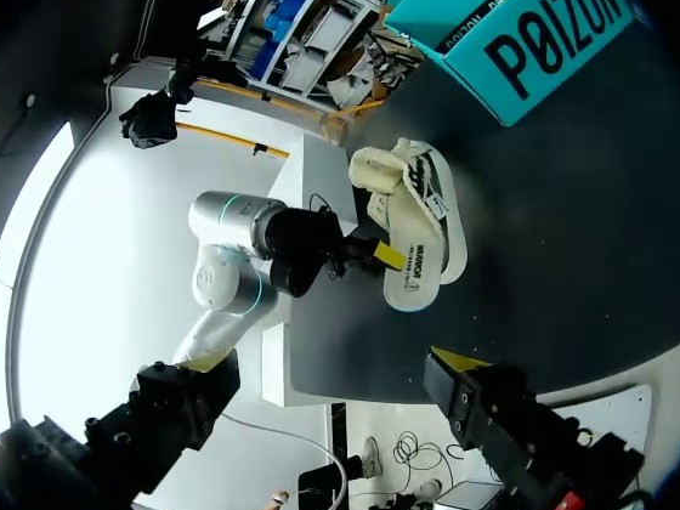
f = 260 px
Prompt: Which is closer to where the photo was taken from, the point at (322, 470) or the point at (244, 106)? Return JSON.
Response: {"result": "point at (322, 470)"}

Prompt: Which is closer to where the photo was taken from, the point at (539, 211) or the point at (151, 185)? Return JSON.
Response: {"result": "point at (539, 211)"}

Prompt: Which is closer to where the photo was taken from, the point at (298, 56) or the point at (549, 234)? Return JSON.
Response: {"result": "point at (549, 234)"}

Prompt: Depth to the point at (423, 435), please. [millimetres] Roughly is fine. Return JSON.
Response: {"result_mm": 1039}

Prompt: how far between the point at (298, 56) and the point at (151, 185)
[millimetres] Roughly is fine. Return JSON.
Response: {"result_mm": 1576}

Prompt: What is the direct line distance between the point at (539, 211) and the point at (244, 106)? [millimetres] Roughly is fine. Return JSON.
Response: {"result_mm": 2428}

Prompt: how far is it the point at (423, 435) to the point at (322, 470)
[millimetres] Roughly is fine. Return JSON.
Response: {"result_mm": 580}

